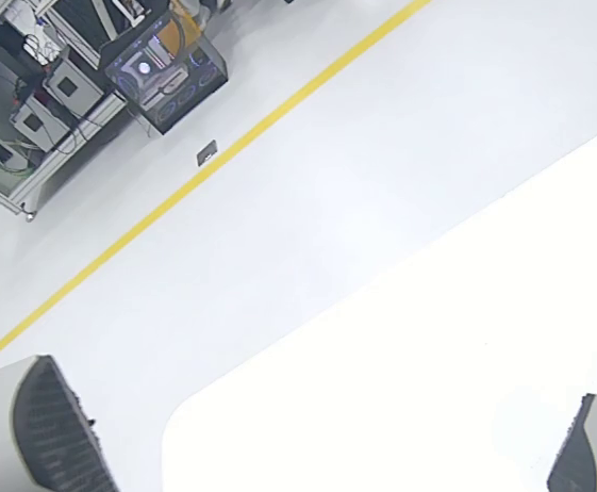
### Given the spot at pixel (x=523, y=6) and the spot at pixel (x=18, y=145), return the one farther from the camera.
The spot at pixel (x=18, y=145)

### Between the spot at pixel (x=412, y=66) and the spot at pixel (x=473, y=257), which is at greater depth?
The spot at pixel (x=412, y=66)

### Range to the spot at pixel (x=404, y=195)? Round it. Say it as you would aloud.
Five feet

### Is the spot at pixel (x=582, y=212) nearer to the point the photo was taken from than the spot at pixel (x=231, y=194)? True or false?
True

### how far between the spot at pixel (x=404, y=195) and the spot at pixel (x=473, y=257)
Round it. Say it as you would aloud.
Four feet

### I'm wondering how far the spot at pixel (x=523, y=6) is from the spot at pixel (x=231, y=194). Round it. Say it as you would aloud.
Four feet

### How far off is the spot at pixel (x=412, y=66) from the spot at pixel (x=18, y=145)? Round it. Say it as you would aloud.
Eight feet

